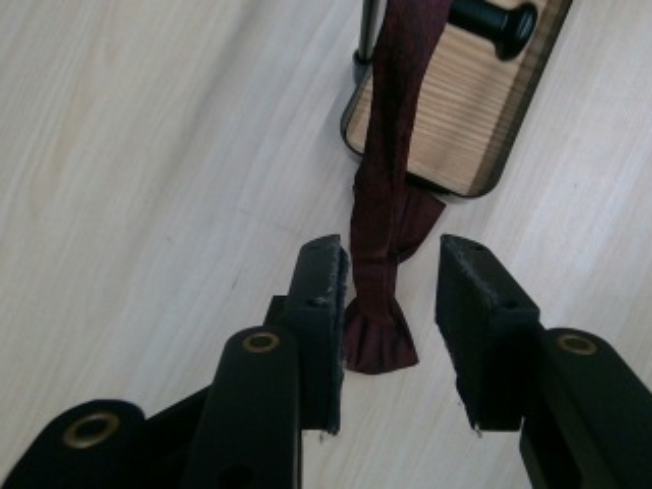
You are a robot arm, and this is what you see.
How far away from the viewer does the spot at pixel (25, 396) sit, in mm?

300 millimetres

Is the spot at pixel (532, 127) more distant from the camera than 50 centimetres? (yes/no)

No

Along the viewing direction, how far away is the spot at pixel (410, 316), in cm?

28.1 centimetres

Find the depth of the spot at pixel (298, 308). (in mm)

77 millimetres

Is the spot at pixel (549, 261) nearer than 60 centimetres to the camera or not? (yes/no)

Yes

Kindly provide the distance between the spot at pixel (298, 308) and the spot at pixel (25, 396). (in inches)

12.1 inches

